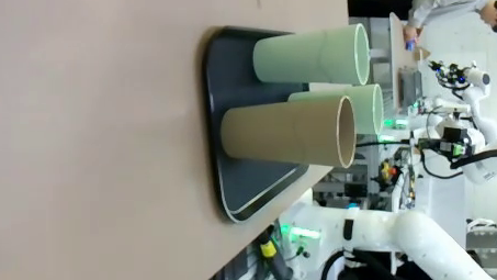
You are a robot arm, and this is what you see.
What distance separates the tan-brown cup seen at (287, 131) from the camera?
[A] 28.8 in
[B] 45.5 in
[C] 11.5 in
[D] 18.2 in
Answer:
D
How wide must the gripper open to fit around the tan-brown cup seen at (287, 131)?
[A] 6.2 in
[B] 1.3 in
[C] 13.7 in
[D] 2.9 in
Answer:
D
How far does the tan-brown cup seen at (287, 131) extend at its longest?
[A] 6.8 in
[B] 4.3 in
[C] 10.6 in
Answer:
A
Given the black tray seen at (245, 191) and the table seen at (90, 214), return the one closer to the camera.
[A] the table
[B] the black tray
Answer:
A
